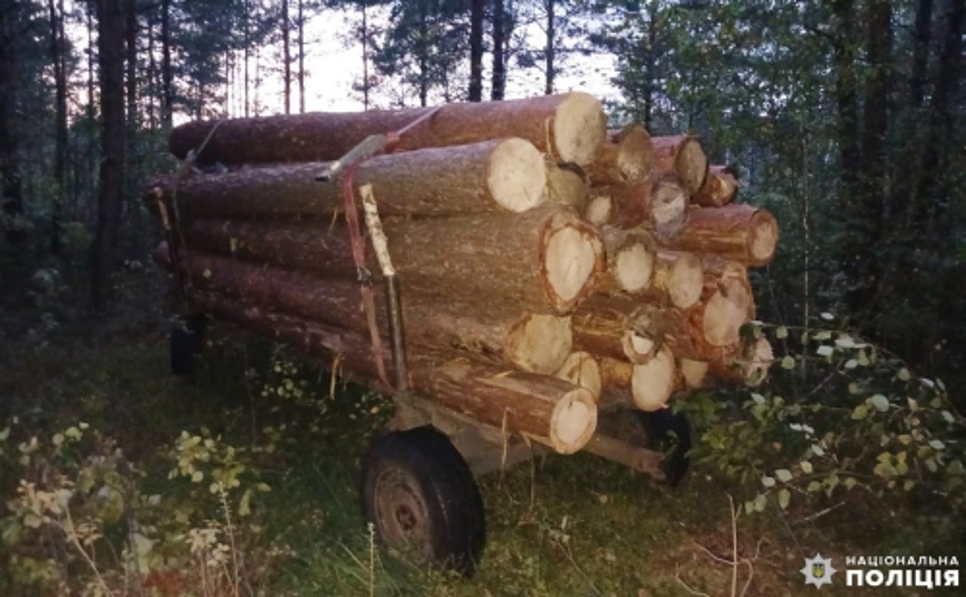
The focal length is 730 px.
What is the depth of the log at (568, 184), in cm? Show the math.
Edges: (574, 163), (574, 210)
True size ~ 25.1 cm
Size in the image = 210 - 163 = 47 px
Distance from the camera = focal length * true size / size in the image = 730 * 25.1 / 47 = 389.9 cm
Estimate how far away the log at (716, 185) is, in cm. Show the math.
Edges: (694, 195), (737, 195)
True size ~ 26.5 cm
Size in the image = 737 - 694 = 43 px
Distance from the camera = focal length * true size / size in the image = 730 * 26.5 / 43 = 449.9 cm
